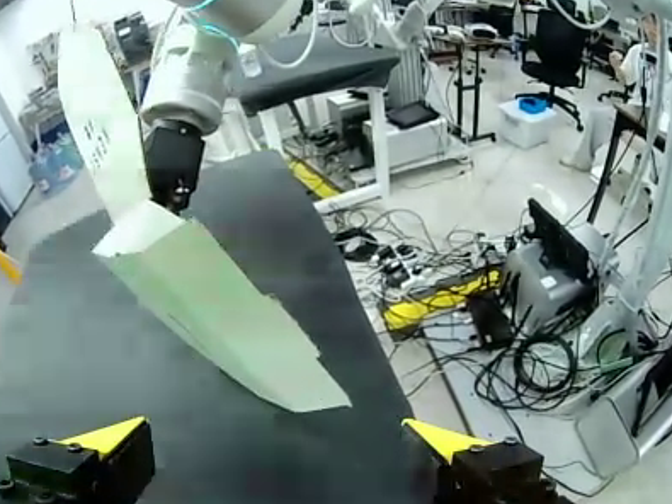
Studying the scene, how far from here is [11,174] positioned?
9.114 feet

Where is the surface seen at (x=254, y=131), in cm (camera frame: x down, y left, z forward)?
(-82.6, 52.7, 230.8)

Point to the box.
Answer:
(215, 307)

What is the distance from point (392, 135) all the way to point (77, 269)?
1.583 metres

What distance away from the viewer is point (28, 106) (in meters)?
3.029

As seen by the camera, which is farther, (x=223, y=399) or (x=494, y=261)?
(x=494, y=261)

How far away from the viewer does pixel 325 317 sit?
0.431m

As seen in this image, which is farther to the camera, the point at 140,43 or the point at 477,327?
the point at 140,43

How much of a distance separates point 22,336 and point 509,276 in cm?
132.8

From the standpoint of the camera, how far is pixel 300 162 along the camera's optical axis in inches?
87.42

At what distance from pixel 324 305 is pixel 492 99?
3.251m

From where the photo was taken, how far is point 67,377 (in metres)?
0.390

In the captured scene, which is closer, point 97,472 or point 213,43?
point 97,472

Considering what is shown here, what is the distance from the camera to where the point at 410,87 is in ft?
6.164

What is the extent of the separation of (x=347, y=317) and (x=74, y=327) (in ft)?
1.445

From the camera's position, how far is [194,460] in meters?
0.306

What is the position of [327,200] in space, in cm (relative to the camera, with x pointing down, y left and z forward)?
(-27.1, 4.1, 186.3)

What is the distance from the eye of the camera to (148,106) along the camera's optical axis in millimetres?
335
